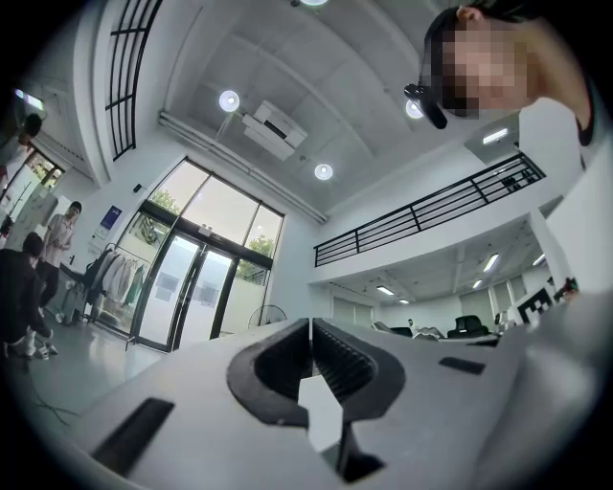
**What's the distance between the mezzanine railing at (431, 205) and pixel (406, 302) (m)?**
5.28 meters

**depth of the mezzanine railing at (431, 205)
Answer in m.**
2.77 meters

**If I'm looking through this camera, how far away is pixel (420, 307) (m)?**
5.57 meters

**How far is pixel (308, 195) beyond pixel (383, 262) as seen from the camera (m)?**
2.67 meters

